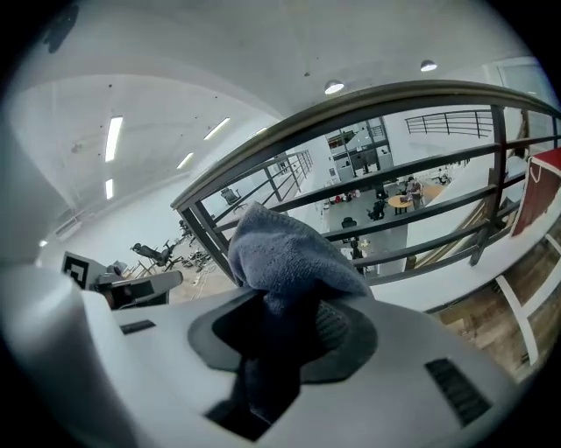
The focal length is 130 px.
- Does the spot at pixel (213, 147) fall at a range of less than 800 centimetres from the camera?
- yes
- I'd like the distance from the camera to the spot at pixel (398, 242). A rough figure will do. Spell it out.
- three hundred sixty-nine centimetres
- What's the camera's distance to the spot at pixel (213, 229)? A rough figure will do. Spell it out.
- sixty-nine centimetres
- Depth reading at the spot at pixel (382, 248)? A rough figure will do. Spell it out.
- three hundred eighty-four centimetres
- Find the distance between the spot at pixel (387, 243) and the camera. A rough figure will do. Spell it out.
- three hundred ninety-two centimetres
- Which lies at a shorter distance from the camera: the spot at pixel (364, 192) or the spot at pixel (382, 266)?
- the spot at pixel (382, 266)
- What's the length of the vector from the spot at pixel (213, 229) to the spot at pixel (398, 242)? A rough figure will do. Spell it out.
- five hundred forty-six centimetres
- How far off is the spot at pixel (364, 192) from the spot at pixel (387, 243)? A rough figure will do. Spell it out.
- four hundred eighty-four centimetres
